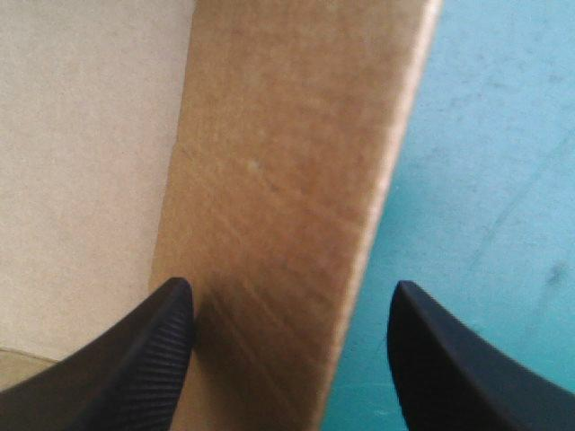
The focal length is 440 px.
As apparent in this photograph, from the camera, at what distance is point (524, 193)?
17.1 cm

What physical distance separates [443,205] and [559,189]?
42 mm

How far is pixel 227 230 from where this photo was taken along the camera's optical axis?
11.6cm

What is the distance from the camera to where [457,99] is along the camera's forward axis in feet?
0.55

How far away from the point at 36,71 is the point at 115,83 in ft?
0.11

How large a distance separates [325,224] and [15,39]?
0.537ft

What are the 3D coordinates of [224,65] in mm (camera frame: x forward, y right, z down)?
(131, -18, -38)

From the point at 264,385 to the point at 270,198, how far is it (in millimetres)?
40

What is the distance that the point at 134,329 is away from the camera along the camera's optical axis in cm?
9.0

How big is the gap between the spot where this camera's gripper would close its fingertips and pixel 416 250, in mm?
78

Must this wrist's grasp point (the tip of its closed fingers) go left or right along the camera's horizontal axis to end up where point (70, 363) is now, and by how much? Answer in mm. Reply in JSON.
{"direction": "left", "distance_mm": 39}

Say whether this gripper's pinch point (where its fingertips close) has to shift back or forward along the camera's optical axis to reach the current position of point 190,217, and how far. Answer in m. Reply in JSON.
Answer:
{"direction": "forward", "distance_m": 0.023}

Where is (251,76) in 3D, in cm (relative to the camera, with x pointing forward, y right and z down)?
(11.3, -0.9, -3.0)

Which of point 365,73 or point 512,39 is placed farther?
point 512,39

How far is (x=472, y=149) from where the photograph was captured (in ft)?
0.56

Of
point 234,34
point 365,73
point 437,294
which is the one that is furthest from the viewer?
point 437,294

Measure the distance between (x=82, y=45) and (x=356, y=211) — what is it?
149 millimetres

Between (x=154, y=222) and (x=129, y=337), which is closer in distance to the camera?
(x=129, y=337)

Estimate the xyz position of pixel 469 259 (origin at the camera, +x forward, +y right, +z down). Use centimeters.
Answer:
(17.9, 7.3, 2.6)

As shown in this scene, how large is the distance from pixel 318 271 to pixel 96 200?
0.14 metres

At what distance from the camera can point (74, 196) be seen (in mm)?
189

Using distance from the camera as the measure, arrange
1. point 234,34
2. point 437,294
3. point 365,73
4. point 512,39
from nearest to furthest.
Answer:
point 365,73, point 234,34, point 512,39, point 437,294

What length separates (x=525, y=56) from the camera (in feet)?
0.53

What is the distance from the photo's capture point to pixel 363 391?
0.643 ft

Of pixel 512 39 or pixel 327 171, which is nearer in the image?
pixel 327 171

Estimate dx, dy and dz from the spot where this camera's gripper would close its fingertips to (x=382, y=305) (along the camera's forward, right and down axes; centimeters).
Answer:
(6.5, 3.9, 1.5)

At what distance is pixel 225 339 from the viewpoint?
115 mm
